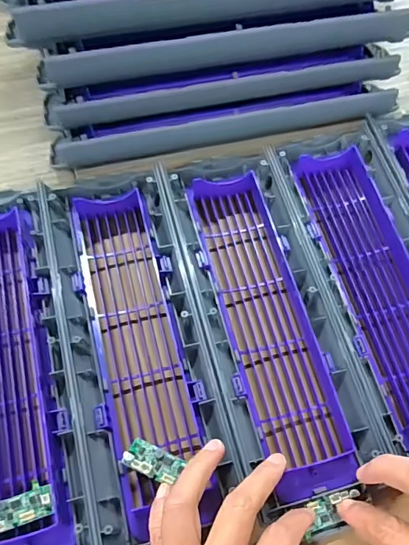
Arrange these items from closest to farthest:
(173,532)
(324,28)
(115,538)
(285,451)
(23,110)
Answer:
(173,532) < (115,538) < (285,451) < (324,28) < (23,110)

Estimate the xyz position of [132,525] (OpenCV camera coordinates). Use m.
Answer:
(-0.042, 0.146, 0.240)

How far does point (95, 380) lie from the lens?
29.0 cm

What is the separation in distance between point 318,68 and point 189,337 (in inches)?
10.71

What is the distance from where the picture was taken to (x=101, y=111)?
1.375 ft

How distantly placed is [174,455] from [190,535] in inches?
2.75

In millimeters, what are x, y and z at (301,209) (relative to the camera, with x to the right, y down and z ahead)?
(78, -45, 356)

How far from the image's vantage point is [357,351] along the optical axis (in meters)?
0.28

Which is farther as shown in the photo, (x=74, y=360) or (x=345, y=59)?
(x=345, y=59)

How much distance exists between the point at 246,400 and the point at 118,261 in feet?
0.47

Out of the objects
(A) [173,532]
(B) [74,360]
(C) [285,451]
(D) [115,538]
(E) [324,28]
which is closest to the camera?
(A) [173,532]

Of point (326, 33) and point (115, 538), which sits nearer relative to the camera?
point (115, 538)

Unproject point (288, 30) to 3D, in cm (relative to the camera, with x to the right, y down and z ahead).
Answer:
(7.6, -19.3, 41.4)

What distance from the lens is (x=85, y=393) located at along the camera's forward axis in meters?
0.28

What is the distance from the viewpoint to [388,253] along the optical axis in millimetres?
330

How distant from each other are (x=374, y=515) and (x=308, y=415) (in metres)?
0.08

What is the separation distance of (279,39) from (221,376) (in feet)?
0.99

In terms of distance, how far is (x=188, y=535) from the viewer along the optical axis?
7.50 inches

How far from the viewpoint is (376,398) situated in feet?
0.85

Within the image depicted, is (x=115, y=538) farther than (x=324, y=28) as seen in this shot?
No

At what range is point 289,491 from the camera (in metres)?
0.24

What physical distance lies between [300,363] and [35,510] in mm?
182

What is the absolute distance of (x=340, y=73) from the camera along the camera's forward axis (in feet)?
1.37
